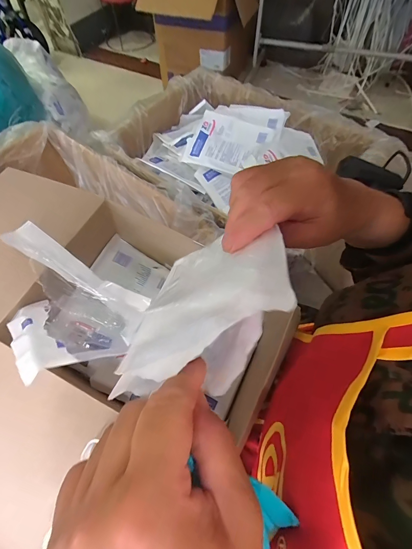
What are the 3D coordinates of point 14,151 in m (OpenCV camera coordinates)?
(-0.487, -0.314, 0.734)

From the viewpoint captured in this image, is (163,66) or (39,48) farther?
(163,66)

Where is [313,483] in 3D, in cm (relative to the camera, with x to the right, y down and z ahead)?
(6.3, 12.3, 17.0)

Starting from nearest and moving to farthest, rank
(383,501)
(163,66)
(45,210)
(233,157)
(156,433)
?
(156,433)
(383,501)
(45,210)
(233,157)
(163,66)

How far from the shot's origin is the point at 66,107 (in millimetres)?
1391

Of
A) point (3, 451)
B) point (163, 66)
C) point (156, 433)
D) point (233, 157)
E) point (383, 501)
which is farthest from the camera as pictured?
point (163, 66)

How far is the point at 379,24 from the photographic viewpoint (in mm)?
1679

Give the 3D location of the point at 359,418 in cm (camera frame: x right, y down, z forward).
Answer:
(9.5, 9.0, 18.0)

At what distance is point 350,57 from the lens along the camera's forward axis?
6.174ft

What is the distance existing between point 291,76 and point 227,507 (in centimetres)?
295.5

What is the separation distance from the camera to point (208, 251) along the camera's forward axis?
26.1 centimetres

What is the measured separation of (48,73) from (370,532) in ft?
6.29

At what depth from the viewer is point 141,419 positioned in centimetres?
12.6

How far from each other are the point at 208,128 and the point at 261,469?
632 millimetres

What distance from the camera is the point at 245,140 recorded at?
621mm

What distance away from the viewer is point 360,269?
0.37 metres

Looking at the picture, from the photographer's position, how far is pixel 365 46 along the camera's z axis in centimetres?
178.1

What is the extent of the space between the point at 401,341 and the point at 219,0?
186.9 centimetres

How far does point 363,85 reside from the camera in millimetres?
1997

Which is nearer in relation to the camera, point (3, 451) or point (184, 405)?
point (184, 405)

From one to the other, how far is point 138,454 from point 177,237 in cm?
27.3

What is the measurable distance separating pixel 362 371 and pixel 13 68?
5.269 feet
